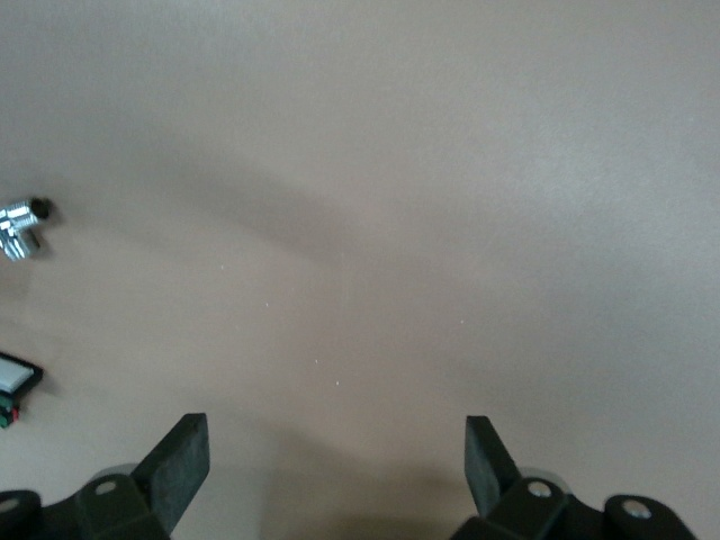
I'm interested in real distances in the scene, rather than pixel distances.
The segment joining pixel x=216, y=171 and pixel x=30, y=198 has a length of 13.3 centimetres.
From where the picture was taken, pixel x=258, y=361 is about 34.5 centimetres away.
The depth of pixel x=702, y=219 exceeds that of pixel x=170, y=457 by 17.2 centimetres.
